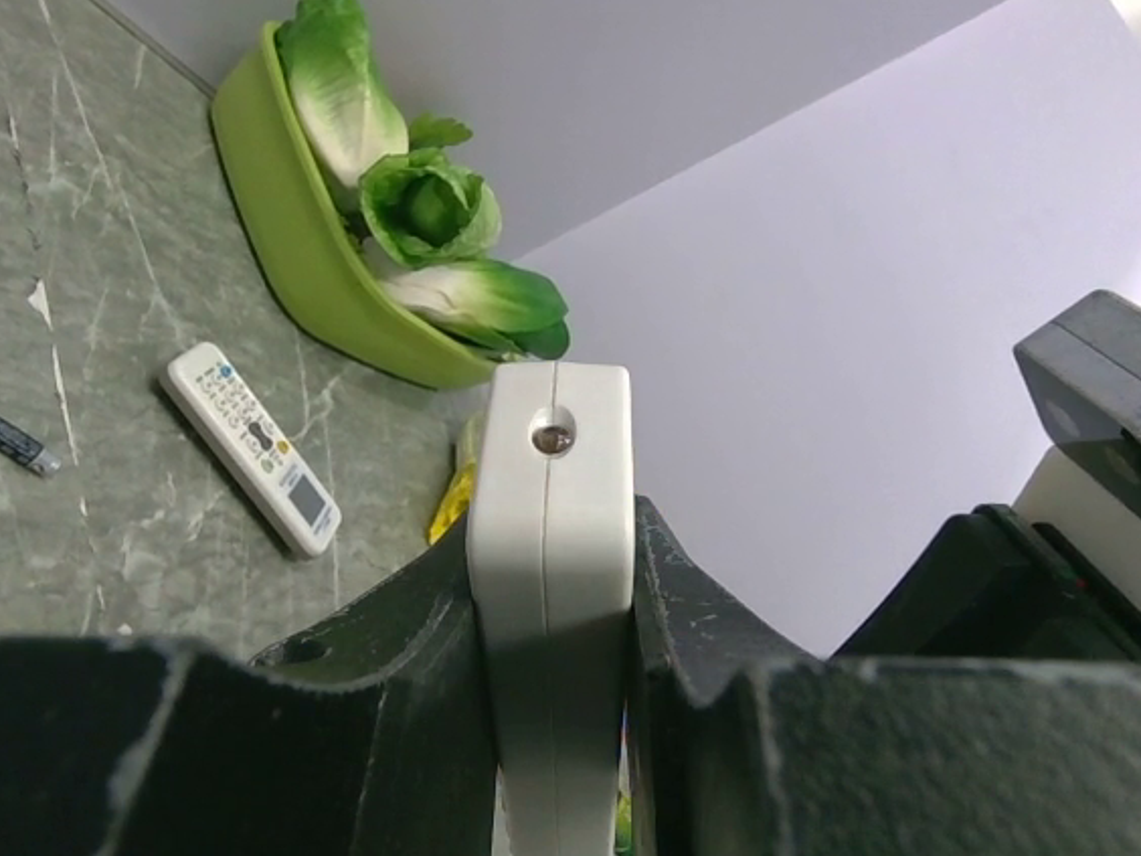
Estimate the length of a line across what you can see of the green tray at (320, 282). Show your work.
True span ≈ 28.7 cm
Opposite edges: (226, 81), (418, 383)
Span in pixels = √((418 - 226)² + (383 - 81)²) = 358 px
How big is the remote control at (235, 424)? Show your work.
True span ≈ 13.0 cm
Opposite edges: (181, 354), (327, 543)
Span in pixels = √((327 - 181)² + (543 - 354)²) = 239 px
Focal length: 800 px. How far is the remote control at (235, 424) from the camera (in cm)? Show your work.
Distance = focal length · true span / span in pixels = 800 · 13.0 / 239 = 43.5 cm
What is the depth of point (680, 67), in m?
0.858
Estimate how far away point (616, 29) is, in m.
0.782
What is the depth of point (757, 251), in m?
0.967
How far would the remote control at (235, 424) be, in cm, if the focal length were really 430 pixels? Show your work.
Distance = focal length · true span / span in pixels = 430 · 13.0 / 239 = 23.4 cm
